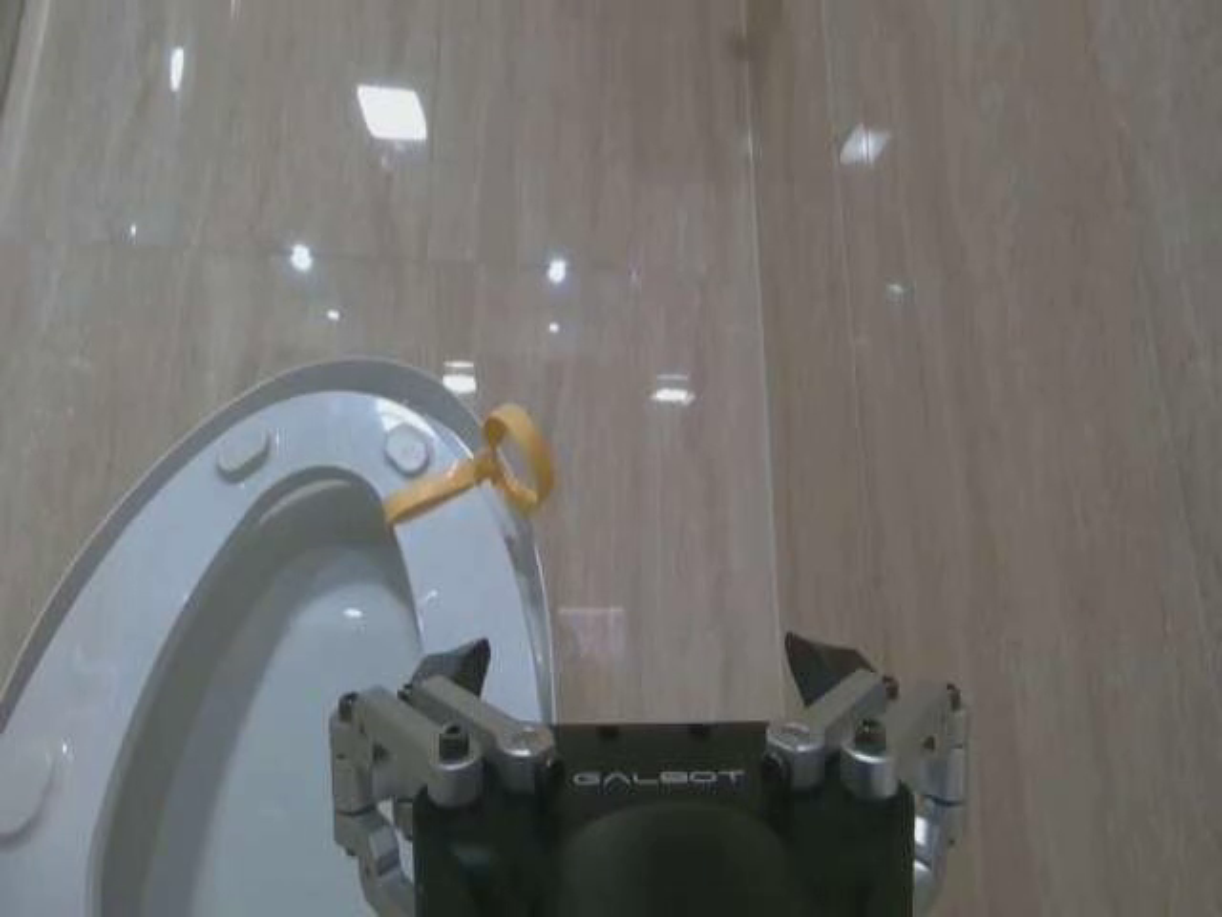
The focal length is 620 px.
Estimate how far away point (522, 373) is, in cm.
84.5
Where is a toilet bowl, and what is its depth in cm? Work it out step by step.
Location: (249, 591)
Endpoints: (29, 639), (548, 639)
Apparent size = 548 - 29 = 519 px
Actual size ≈ 37.4 cm
Depth = focal length × actual size / apparent size = 620 × 37.4 / 519 = 44.7 cm
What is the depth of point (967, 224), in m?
0.454
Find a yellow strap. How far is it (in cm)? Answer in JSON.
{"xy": [510, 425], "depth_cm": 46.8}
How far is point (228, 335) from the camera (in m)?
0.813
